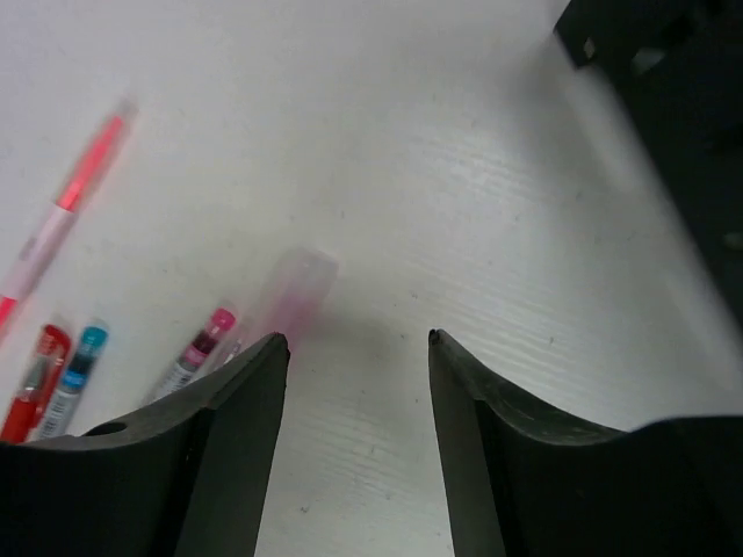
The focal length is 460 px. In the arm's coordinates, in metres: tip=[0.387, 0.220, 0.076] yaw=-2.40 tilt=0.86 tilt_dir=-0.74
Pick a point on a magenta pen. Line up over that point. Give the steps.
Magenta pen: pixel (192, 359)
Going straight down, the gripper lands at: (371, 326)
Gap right in the picture ≈ -0.076 m
Gap up in the picture ≈ -0.013 m
Picture right, in the arm's axes = (cos(yaw), sin(yaw)) = (cos(-2.40), sin(-2.40)) = (-0.737, -0.675)
Picture up, in the arm's axes = (-sin(yaw), cos(yaw)) = (0.675, -0.737)
Move = gap right * picture right + gap up * picture up = -0.076 * (-0.737, -0.675) + (-0.013) * (0.675, -0.737) = (0.047, 0.061) m
Goal = tip + move = (0.387, 0.220) + (0.047, 0.061) = (0.434, 0.281) m
Length of the move = sqrt(0.047^2 + 0.061^2) = 0.077 m
Lined up before the move (within 0.02 m)? 0.077 >= 0.02, so no
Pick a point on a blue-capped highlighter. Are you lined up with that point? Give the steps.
Blue-capped highlighter: pixel (71, 385)
Going straight down, the gripper lands at: (371, 326)
Gap right in the picture ≈ -0.133 m
Gap up in the picture ≈ -0.026 m
Picture right, in the arm's axes = (cos(yaw), sin(yaw)) = (cos(-2.40), sin(-2.40)) = (-0.737, -0.675)
Picture up, in the arm's axes = (-sin(yaw), cos(yaw)) = (0.675, -0.737)
Move = gap right * picture right + gap up * picture up = -0.133 * (-0.737, -0.675) + (-0.026) * (0.675, -0.737) = (0.080, 0.109) m
Goal = tip + move = (0.387, 0.220) + (0.080, 0.109) = (0.467, 0.329) m
Length of the move = sqrt(0.080^2 + 0.109^2) = 0.135 m
Lined up (within 0.02 m)? 0.135 >= 0.02, so no
